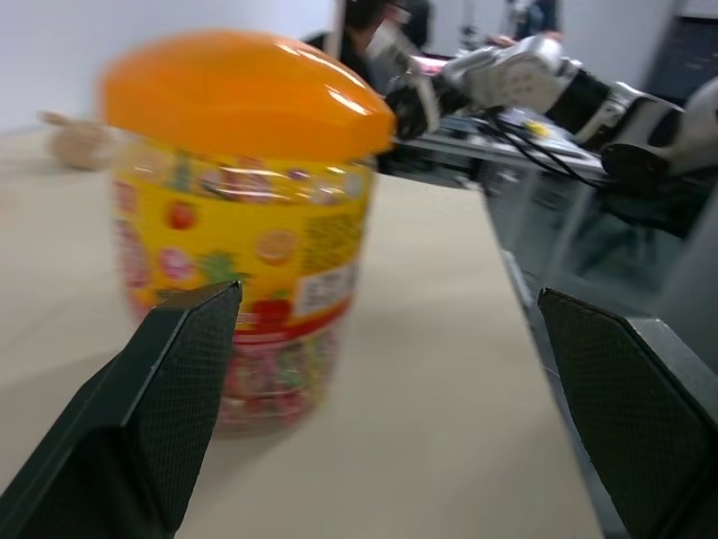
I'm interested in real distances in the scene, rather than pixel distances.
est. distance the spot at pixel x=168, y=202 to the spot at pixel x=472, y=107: 36 cm
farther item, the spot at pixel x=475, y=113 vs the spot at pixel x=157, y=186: The spot at pixel x=475, y=113
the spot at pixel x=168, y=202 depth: 18 cm
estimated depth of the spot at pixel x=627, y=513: 7 cm
